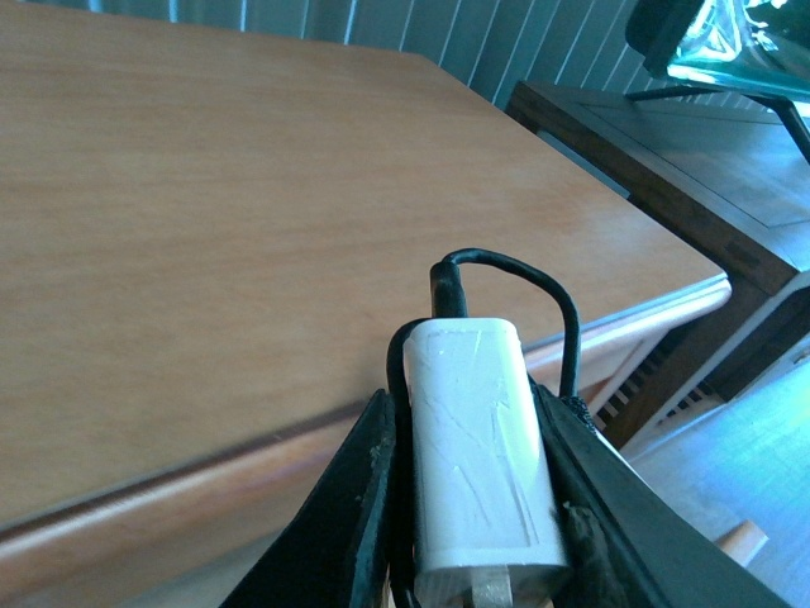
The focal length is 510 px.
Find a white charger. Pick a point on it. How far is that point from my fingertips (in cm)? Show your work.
Where the fingertips would meet: pixel (455, 403), depth ≈ 10.2 cm
White charger: pixel (480, 457), depth ≈ 7.4 cm
Forward = object depth − fingertip depth = 7.4 − 10.2 = -2.8 cm
Right of the fingertips ≈ 0.1 cm
Down from the fingertips ≈ 0.3 cm
Total distance = √(forward² + right² + down²) = √((-2.8)² + 0.1² + 0.3²) = 2.8 cm
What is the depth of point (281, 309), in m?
0.206
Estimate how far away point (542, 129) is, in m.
0.657
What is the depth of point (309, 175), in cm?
30.0
